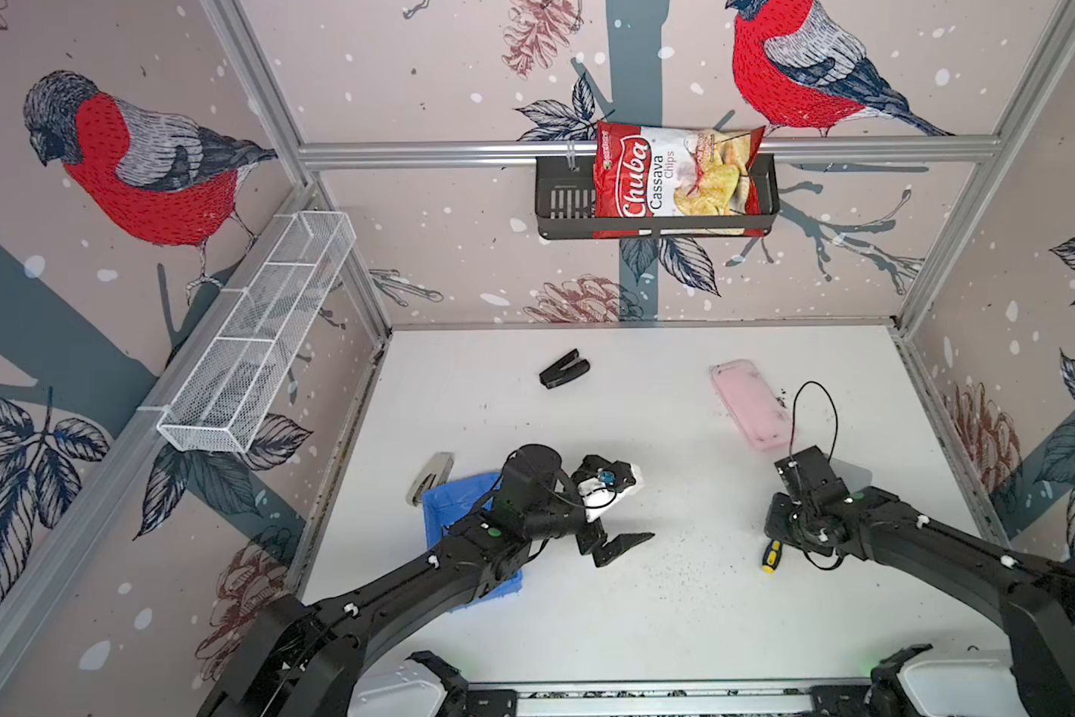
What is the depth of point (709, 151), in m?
0.862
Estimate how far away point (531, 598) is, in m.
0.862
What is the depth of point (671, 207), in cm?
89.5
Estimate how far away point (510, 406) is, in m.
1.092
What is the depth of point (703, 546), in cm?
90.9
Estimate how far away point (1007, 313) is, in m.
0.946
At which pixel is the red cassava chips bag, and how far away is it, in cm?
(641, 172), 89.2 cm
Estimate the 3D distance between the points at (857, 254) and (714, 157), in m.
0.454
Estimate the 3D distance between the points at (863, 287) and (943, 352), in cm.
21.1
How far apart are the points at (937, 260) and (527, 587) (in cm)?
100.9
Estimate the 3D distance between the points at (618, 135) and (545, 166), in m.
0.138
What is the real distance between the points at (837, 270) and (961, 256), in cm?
22.9
